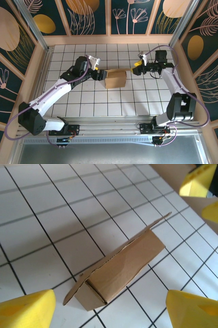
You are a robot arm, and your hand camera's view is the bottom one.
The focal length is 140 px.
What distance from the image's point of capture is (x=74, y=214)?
401mm

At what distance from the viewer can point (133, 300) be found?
33.6 centimetres

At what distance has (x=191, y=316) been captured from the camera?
2.62 inches

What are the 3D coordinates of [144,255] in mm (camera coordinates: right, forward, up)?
(58, 216, -13)

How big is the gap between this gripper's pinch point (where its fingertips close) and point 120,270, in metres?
0.099

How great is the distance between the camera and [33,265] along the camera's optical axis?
0.305 m

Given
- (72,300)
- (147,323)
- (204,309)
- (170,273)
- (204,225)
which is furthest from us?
(204,225)

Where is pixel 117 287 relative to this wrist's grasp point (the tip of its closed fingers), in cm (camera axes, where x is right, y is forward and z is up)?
(1.1, 8.6, -2.0)

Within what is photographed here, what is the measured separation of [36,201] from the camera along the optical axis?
38.3 cm

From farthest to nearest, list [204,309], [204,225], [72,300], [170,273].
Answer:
[204,225]
[170,273]
[72,300]
[204,309]

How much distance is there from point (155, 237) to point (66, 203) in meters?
0.295

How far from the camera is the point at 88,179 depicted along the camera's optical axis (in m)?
0.490

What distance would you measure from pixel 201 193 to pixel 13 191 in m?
0.460

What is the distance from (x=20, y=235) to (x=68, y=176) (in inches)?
10.67

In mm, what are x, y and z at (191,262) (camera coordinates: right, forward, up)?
(283, 454, -51)

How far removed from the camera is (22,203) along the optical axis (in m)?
0.367

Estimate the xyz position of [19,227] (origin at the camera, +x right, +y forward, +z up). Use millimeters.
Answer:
(-222, 334, 47)

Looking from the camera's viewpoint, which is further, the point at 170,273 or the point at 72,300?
the point at 170,273

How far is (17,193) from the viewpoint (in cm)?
37.6

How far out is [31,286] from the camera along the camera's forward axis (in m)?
0.285

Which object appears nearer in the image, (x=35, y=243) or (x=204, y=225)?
(x=35, y=243)

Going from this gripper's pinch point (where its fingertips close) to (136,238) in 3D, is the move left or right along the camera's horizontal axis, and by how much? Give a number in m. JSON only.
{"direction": "right", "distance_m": 0.045}

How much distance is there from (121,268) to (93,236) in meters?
0.211

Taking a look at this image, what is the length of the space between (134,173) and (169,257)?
0.404 metres

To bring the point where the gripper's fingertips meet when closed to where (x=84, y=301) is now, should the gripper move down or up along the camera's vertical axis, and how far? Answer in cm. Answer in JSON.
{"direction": "down", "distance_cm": 7.5}

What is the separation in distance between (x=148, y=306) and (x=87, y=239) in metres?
0.235
